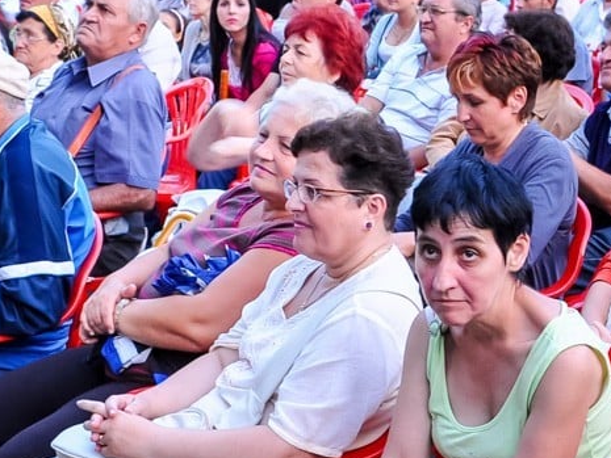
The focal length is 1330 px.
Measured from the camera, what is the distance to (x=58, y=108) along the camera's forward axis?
4.89 m

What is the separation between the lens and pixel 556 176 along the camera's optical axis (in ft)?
12.5

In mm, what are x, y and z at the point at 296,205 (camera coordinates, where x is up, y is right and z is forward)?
(51, -20, 2872)

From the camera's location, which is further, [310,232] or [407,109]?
[407,109]

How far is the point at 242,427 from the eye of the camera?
113 inches

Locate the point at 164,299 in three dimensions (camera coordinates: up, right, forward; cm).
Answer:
(-18, -36, 336)

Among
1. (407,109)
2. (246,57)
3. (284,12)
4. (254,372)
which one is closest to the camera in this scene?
(254,372)

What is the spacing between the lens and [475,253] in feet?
8.22

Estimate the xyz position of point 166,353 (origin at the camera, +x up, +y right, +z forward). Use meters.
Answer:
(-0.32, -0.36, 3.41)

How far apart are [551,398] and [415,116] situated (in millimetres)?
3221

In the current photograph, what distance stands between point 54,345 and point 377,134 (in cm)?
139

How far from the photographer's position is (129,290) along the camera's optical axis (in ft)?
12.0

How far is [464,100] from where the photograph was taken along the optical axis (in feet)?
12.8

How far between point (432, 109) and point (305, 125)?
237 cm

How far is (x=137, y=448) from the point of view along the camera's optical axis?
2894 mm

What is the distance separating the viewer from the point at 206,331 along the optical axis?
3.28 meters

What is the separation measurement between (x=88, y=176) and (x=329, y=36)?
1.00 meters

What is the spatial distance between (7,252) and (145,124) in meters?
1.31

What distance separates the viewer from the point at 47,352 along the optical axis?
3805 millimetres

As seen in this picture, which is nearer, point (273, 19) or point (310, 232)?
point (310, 232)

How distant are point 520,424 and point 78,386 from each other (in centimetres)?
152

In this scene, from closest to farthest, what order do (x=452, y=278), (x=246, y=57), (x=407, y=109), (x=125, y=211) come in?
(x=452, y=278)
(x=125, y=211)
(x=407, y=109)
(x=246, y=57)
